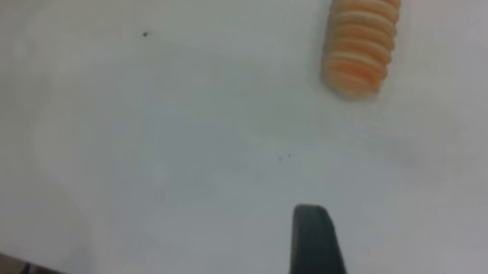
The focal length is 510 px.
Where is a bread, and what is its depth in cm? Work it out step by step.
Location: (361, 29)
Opposite edges: (327, 24), (396, 34)
Span in the image = √((396 - 327)² + (34 - 24)²) = 70 px
Actual span ≈ 6.4 cm
Depth = focal length · actual span / span in the image = 510 · 6.4 / 70 = 46.6 cm
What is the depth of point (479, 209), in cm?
44.4
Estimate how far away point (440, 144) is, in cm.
47.0
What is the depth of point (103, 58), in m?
0.524
